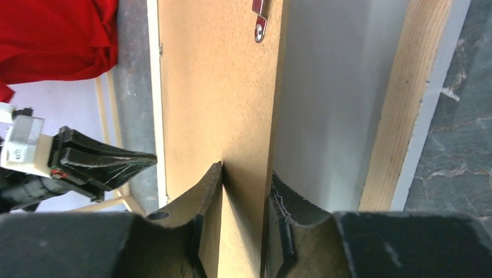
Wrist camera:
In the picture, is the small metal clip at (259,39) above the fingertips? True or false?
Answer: True
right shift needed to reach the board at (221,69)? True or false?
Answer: False
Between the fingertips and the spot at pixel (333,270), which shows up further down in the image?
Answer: The spot at pixel (333,270)
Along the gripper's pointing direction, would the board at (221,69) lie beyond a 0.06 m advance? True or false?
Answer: False
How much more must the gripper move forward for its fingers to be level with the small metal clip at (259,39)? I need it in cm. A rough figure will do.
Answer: 1 cm
